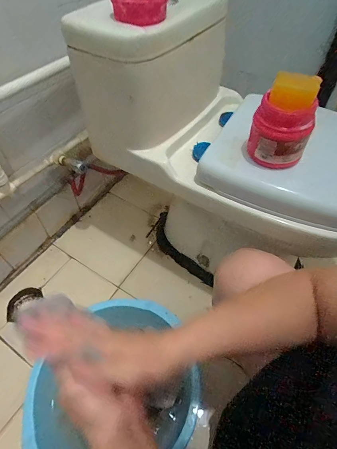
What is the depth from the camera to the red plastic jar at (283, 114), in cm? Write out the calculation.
Edge pixels: (295, 73), (273, 169)
Real size across the line of sight: about 16.8 cm
Size in the image = sqrt((295 - 273)^2 + (169 - 73)^2) = 98 px
Focal length: about 270 px
Depth = focal length * real size / size in the image = 270 * 16.8 / 98 = 46.3 cm
